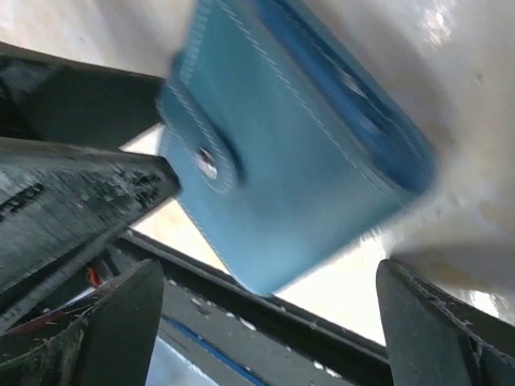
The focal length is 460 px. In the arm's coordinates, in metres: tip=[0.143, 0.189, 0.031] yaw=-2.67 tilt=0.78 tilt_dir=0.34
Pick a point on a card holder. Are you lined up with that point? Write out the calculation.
Card holder: at (297, 152)
Where the gripper would land if it went straight down: (286, 254)
Offset right in the image ≈ 0.003 m
Offset up in the image ≈ 0.045 m
Image right, in the arm's axes = (cos(yaw), sin(yaw)) = (cos(-2.67), sin(-2.67)) = (-0.891, -0.454)
Image up, in the arm's axes = (-sin(yaw), cos(yaw)) = (0.454, -0.891)
Move = offset right * image right + offset up * image up = 0.003 * (-0.891, -0.454) + 0.045 * (0.454, -0.891) = (0.018, -0.041) m
Target = tip + move = (0.143, 0.189) + (0.018, -0.041) = (0.161, 0.148) m
Length of the move = sqrt(0.018^2 + (-0.041)^2) = 0.045 m
Lined up (within 0.02 m)? 0.045 >= 0.02, so no
